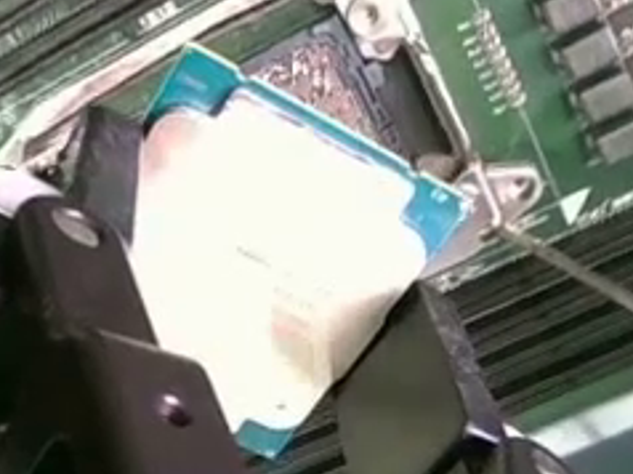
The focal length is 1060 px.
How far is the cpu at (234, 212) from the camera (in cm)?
15.9
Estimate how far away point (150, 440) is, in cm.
8.4
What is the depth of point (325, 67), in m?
0.210
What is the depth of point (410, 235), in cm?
15.1
